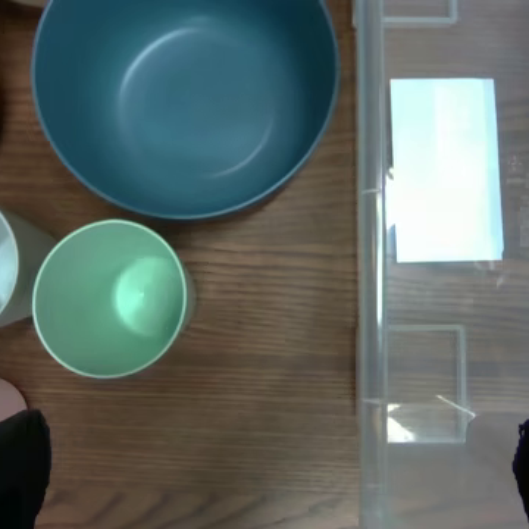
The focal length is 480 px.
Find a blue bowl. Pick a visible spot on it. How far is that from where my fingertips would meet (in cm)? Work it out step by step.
Where the fingertips would meet: at (283, 435), depth ≈ 9.5 cm
Blue bowl: at (185, 85), depth ≈ 32.2 cm
Forward = object depth - fingertip depth = 32.2 - 9.5 = 22.7 cm
Right of the fingertips ≈ -6.8 cm
Down from the fingertips ≈ -15.6 cm
Distance = sqrt(forward^2 + right^2 + down^2) = sqrt(22.7^2 + (-6.8)^2 + (-15.6)^2) = 28.4 cm
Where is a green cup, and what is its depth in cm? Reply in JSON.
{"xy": [113, 291], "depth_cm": 30.9}
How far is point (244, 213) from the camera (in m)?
0.320
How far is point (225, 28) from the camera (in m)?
0.321
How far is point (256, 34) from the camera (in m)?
0.317
